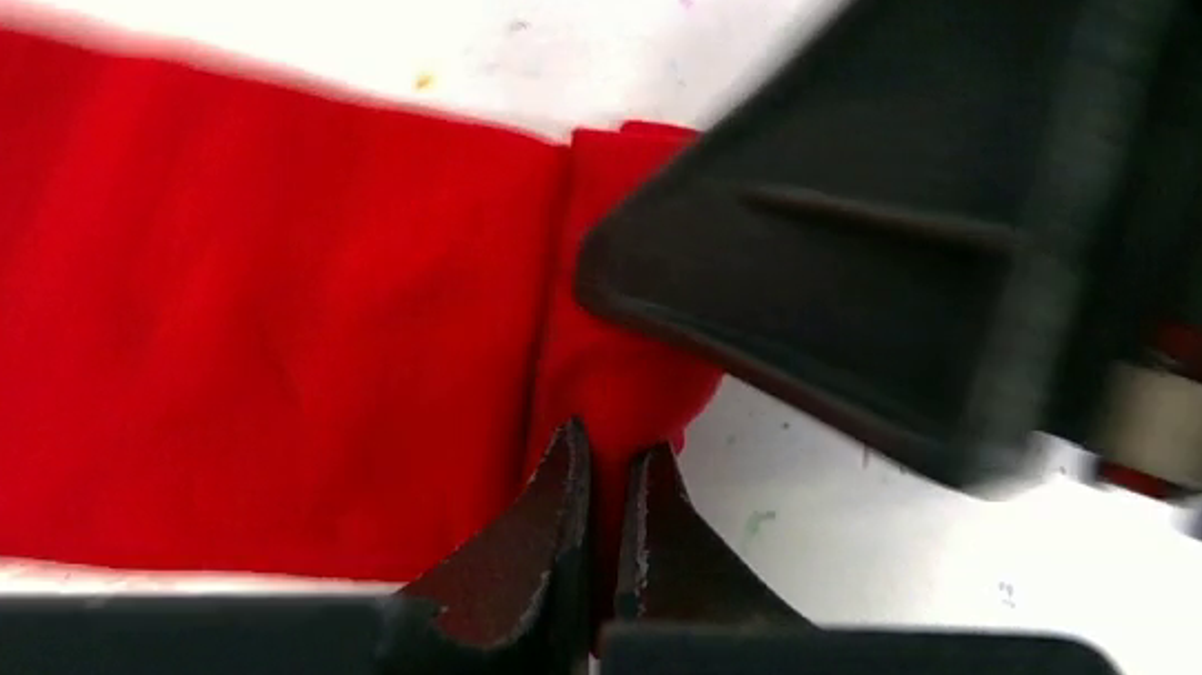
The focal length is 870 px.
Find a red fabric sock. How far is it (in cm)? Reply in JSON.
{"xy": [267, 329], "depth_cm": 14.0}
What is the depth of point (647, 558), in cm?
9.0
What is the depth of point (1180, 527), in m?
0.227
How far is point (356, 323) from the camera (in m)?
0.145
